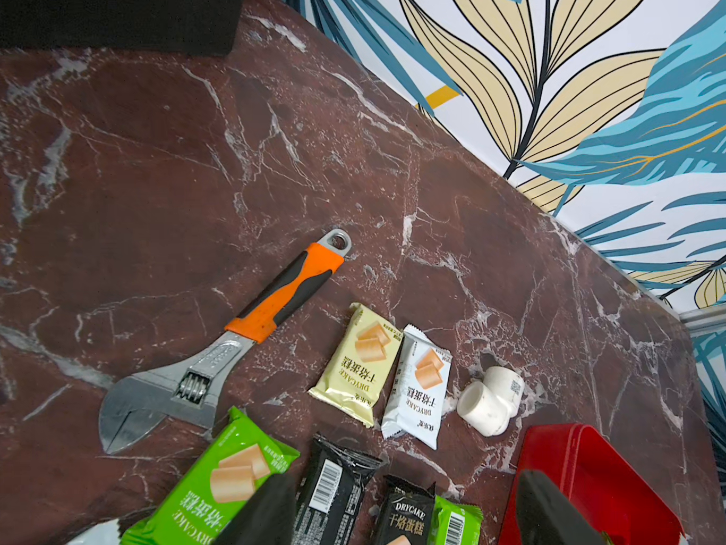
Prompt: Moving a pointer rightward across the image, is the black packet located at (x=407, y=510) reached after the green packet located at (x=244, y=454)?
Response: yes

Prompt: Turning the picture a quarter turn clockwise, is the black packet located at (x=407, y=510) then above or below the green packet located at (x=244, y=454)?
Response: below

